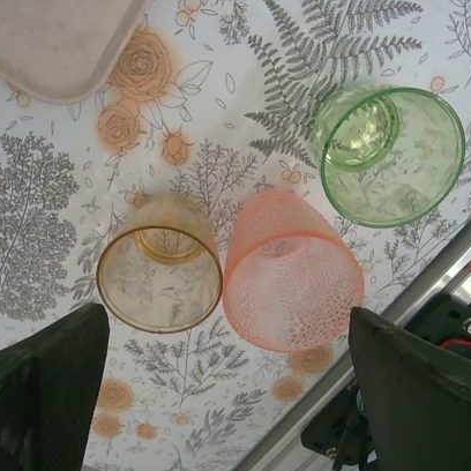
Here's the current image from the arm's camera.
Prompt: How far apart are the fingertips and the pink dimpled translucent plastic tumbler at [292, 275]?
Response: approximately 17 centimetres

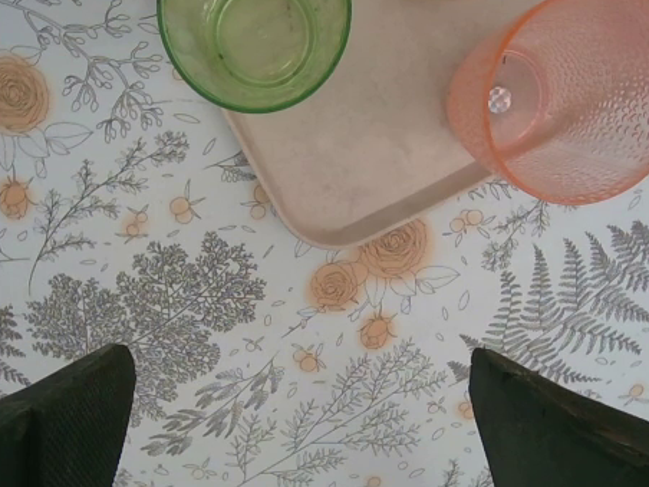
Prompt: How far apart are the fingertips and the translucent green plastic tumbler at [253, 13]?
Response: approximately 21 centimetres

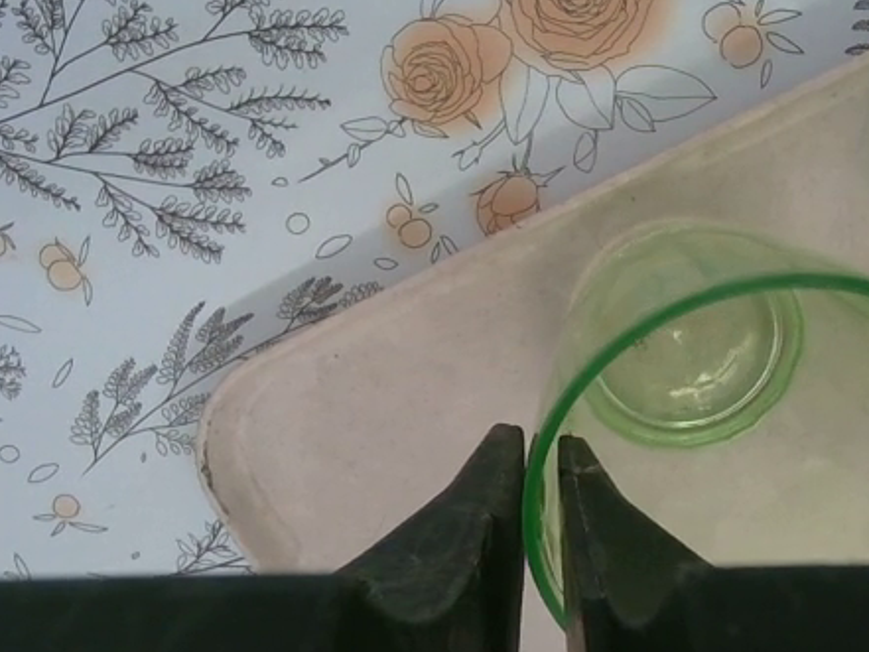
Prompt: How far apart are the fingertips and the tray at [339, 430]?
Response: approximately 9 centimetres

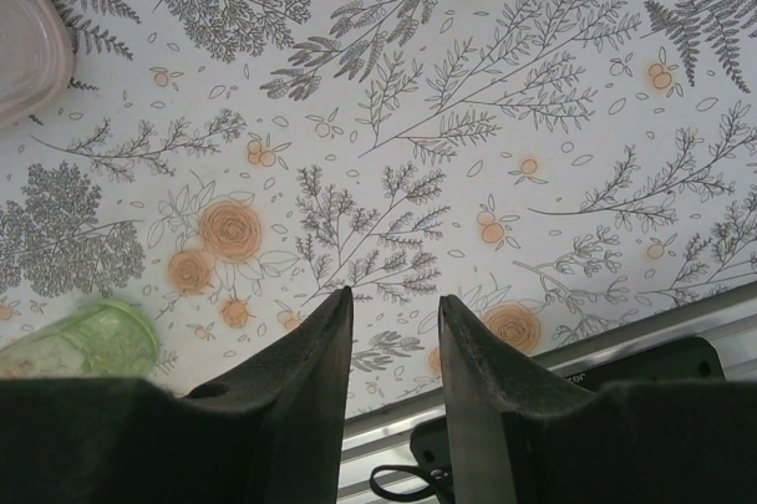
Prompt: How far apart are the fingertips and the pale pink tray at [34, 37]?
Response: approximately 26 centimetres

